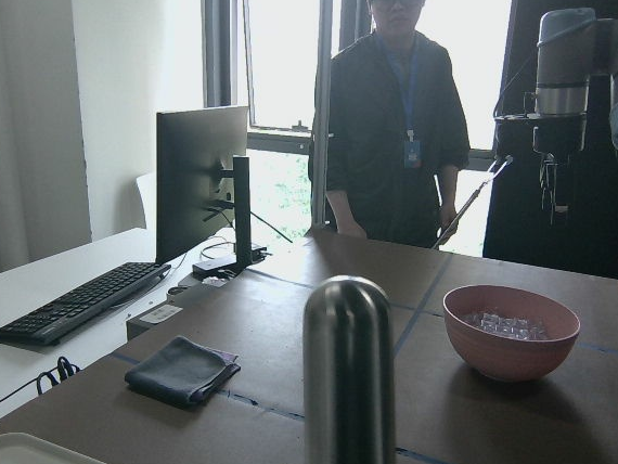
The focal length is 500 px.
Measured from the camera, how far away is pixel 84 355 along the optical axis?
97.3 cm

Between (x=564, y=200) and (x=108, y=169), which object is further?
(x=108, y=169)

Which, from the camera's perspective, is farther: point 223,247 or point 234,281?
point 223,247

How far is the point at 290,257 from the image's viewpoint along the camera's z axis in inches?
49.61

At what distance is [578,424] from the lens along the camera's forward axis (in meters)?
0.657

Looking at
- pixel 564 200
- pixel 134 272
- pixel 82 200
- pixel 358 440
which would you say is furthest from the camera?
pixel 82 200

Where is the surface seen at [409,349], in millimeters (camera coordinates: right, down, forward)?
(166, 195, 835)

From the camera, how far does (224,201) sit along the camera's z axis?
1.336 m

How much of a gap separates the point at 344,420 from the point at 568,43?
781 millimetres

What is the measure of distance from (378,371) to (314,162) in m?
1.351

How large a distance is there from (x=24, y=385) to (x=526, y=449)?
78.9 centimetres

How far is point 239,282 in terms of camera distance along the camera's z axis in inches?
43.01

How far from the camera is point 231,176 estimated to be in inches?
51.97

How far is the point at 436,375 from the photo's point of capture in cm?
76.1

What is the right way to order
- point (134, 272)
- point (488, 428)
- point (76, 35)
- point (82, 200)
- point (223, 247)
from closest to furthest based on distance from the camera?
1. point (488, 428)
2. point (134, 272)
3. point (223, 247)
4. point (76, 35)
5. point (82, 200)

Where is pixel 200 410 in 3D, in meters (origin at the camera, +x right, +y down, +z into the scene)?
(-0.143, 0.235, 0.665)

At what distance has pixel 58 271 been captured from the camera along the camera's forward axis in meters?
1.370

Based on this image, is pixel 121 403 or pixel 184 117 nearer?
pixel 121 403

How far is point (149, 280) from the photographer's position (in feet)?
4.222

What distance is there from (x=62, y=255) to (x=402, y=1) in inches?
47.56

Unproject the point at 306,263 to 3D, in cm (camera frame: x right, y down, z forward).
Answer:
(-0.7, 7.7, 122.0)

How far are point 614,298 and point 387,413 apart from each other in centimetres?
115.9

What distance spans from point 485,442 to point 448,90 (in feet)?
3.808
